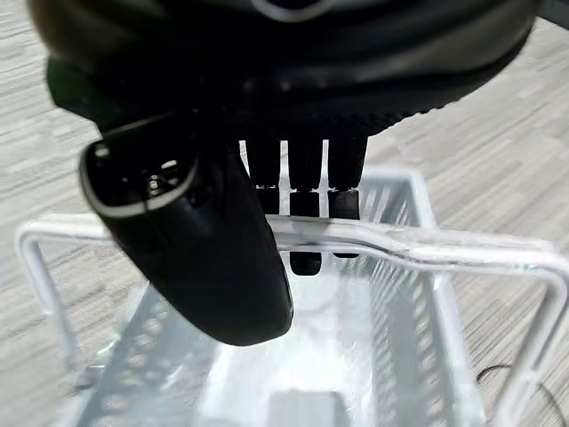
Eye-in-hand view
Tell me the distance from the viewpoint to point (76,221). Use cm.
approximately 11.5 centimeters

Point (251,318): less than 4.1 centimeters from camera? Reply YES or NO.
NO

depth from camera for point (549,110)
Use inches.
approximately 42.3 inches

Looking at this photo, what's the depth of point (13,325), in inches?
approximately 23.1 inches

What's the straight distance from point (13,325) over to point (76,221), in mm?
approximately 730 millimeters

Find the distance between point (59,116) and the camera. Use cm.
approximately 100.5 centimeters

